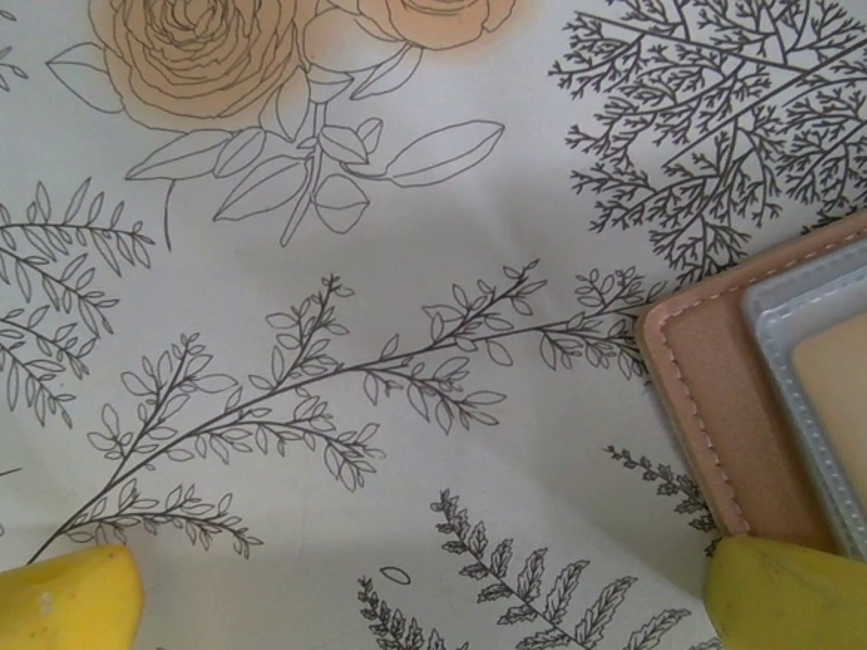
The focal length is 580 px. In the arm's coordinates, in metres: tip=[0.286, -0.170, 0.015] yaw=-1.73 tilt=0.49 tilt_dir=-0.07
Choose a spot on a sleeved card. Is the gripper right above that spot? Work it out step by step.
Sleeved card: at (849, 393)
Spot straight below the gripper: (427, 565)
Error right in the picture ≈ 0.067 m
Error up in the picture ≈ 0.027 m
Picture right, in the arm's axes = (cos(yaw), sin(yaw)) = (cos(-1.73), sin(-1.73)) = (-0.159, -0.987)
Picture up, in the arm's axes = (-sin(yaw), cos(yaw)) = (0.987, -0.159)
Move = error right × picture right + error up × picture up = 0.067 × (-0.159, -0.987) + 0.027 × (0.987, -0.159) = (0.016, -0.070) m
Goal = tip + move = (0.286, -0.170) + (0.016, -0.070) = (0.302, -0.240) m
Length of the move = √(0.016² + (-0.070)²) = 0.072 m
Lined up (within 0.02 m)? 0.072 ≥ 0.02, so no
